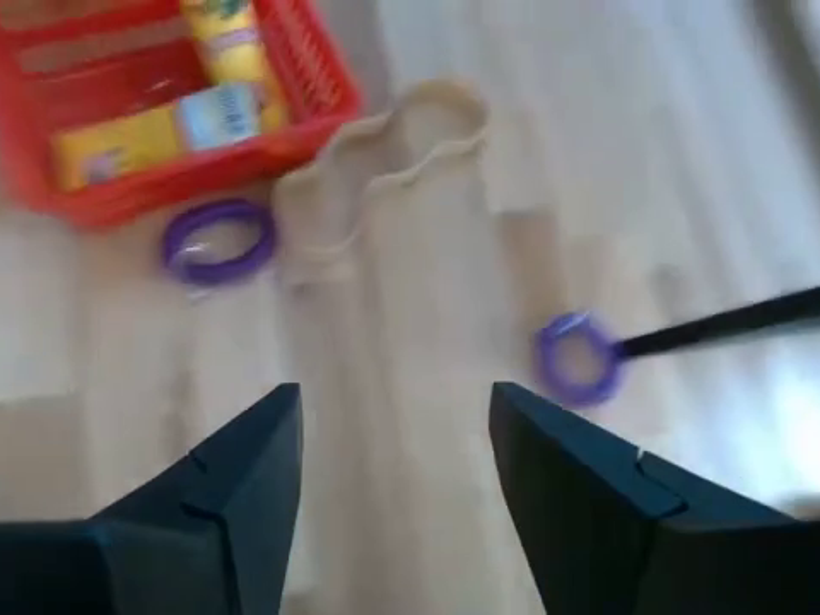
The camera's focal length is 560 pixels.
the red basket at (76, 65) horizontal side vs hand:
left
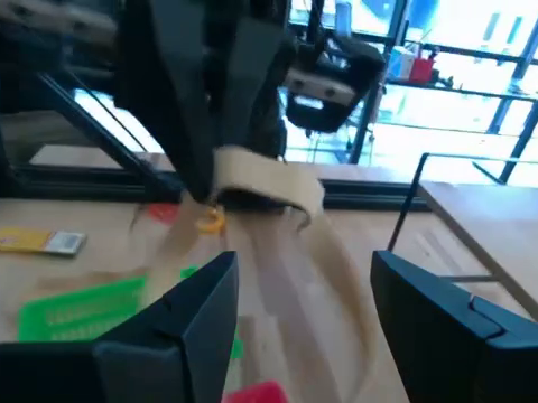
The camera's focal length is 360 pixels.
the yellow packet at (12, 240) horizontal side vs hand:
left
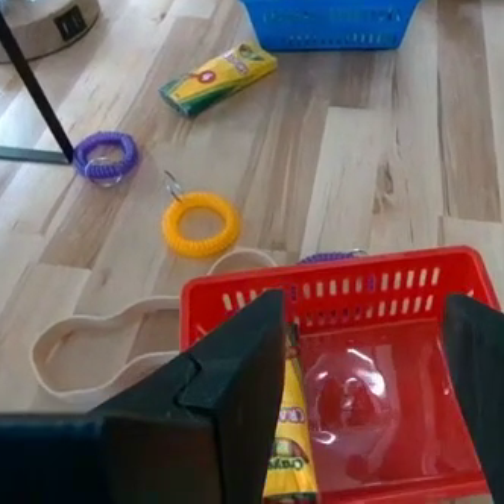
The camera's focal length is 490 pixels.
the yellow packet at (229, 72) horizontal side vs hand:
left
